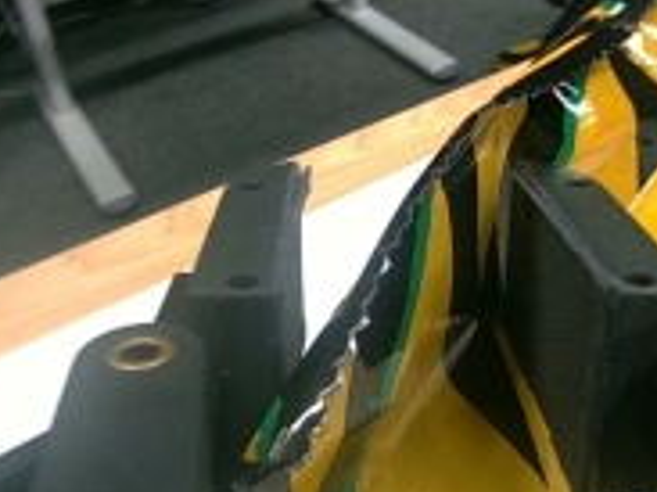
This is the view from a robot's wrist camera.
The depth offset of the spot at pixel 70,19 relative to the spot at pixel 48,271 is 158cm.
The depth offset of the spot at pixel 113,141 relative to the spot at pixel 651,149 is 149cm.
The z-distance from the camera to the spot at pixel 267,235 is 10cm.
From the lens, the spot at pixel 407,271 is about 10cm away.
Judging by eye, the spot at pixel 508,468 is 10cm from the camera.
Measured in 3D, the distance from the spot at pixel 113,141 to the spot at pixel 651,149 is 158cm.
